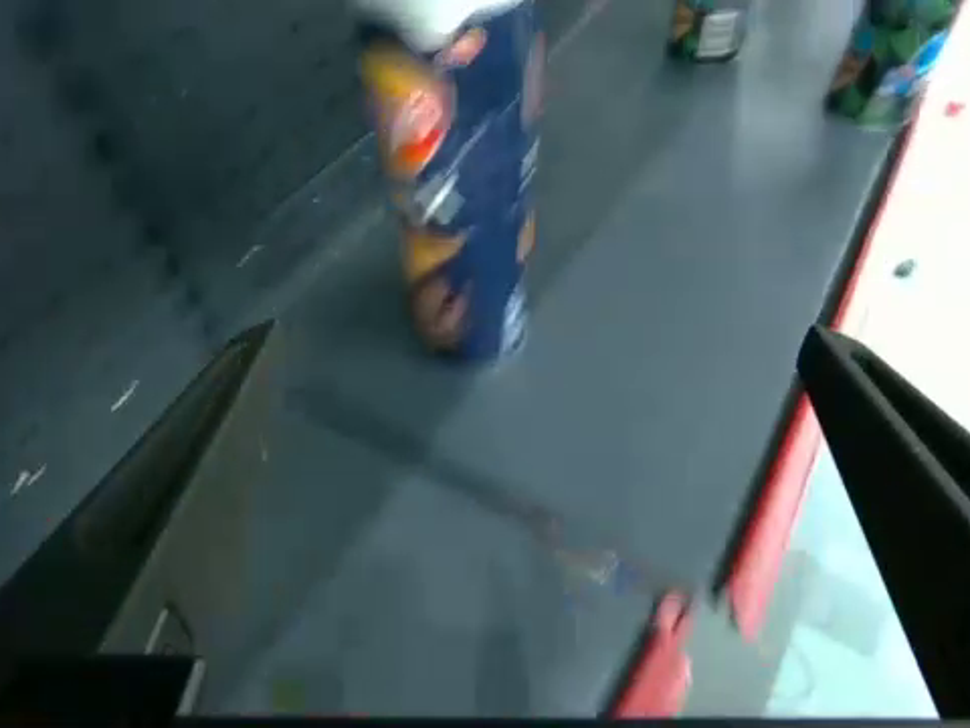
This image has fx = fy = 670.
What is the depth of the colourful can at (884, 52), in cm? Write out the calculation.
Actual size ≈ 6.1 cm
Endpoints: (851, 38), (929, 71)
Apparent size = √((929 − 851)² + (71 − 38)²) = 85 px
Depth = focal length × actual size ÷ apparent size = 670 × 6.1 ÷ 85 = 48.1 cm
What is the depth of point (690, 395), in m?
0.366
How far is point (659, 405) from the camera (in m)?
0.363
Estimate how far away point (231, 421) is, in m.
0.099
